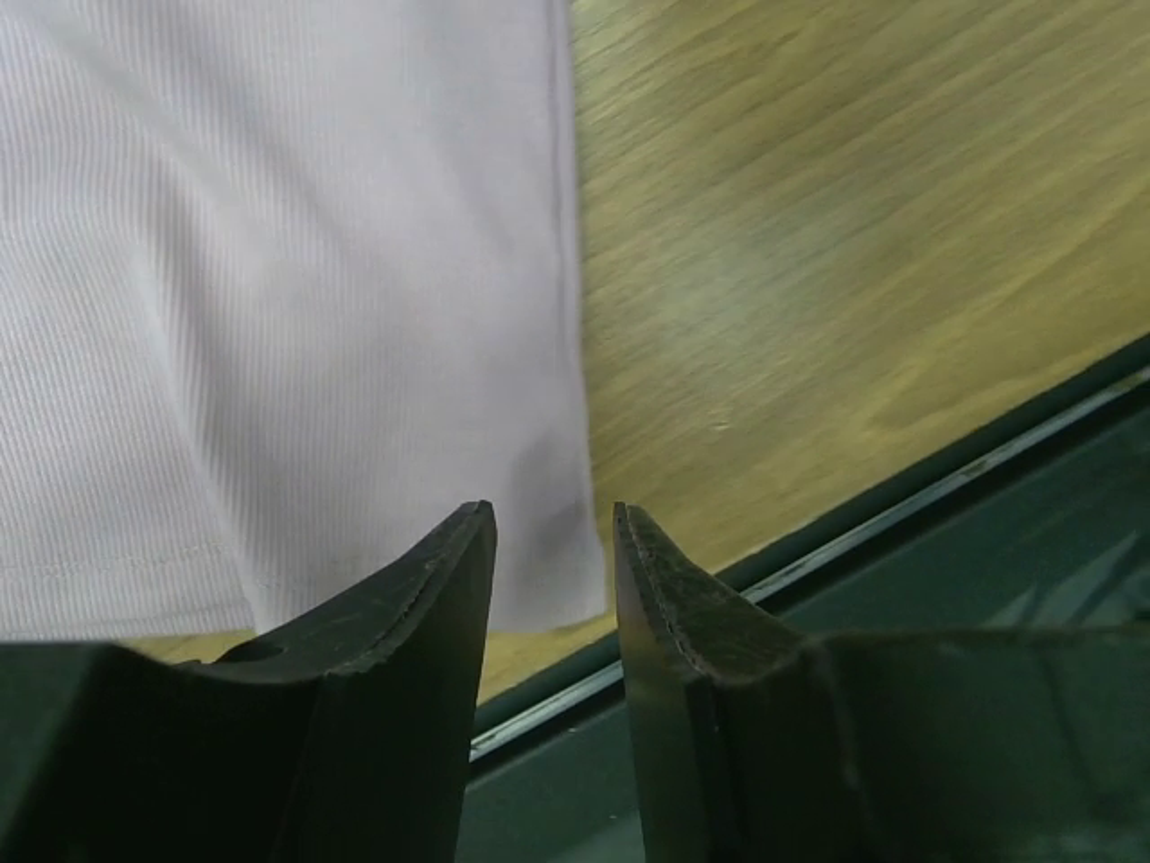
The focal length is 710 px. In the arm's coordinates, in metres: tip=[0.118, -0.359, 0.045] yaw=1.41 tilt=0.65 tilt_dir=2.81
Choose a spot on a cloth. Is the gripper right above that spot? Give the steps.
Cloth: pixel (290, 250)
Spot straight below the gripper: (541, 473)
Error right in the image ≈ -0.056 m
Error up in the image ≈ 0.056 m
Image right, in the arm's axes = (cos(yaw), sin(yaw)) = (cos(1.41), sin(1.41)) = (0.160, 0.987)
Image up, in the arm's axes = (-sin(yaw), cos(yaw)) = (-0.987, 0.160)
Move = error right · image right + error up · image up = -0.056 · (0.160, 0.987) + 0.056 · (-0.987, 0.160) = (-0.064, -0.046) m
Target = tip + move = (0.118, -0.359) + (-0.064, -0.046) = (0.054, -0.405) m
Distance to move = √((-0.064)² + (-0.046)²) = 0.079 m
Lined up (within 0.02 m)? 0.079 ≥ 0.02, so no
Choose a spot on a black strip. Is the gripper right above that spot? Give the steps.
Black strip: pixel (1107, 373)
Spot straight below the gripper: (541, 473)
Error right in the image ≈ 0.158 m
Error up in the image ≈ 0.023 m
Image right, in the arm's axes = (cos(yaw), sin(yaw)) = (cos(1.41), sin(1.41)) = (0.160, 0.987)
Image up, in the arm's axes = (-sin(yaw), cos(yaw)) = (-0.987, 0.160)
Move = error right · image right + error up · image up = 0.158 · (0.160, 0.987) + 0.023 · (-0.987, 0.160) = (0.003, 0.160) m
Target = tip + move = (0.118, -0.359) + (0.003, 0.160) = (0.121, -0.199) m
Distance to move = √(0.003² + 0.160²) = 0.160 m
Lined up (within 0.02 m)? 0.160 ≥ 0.02, so no
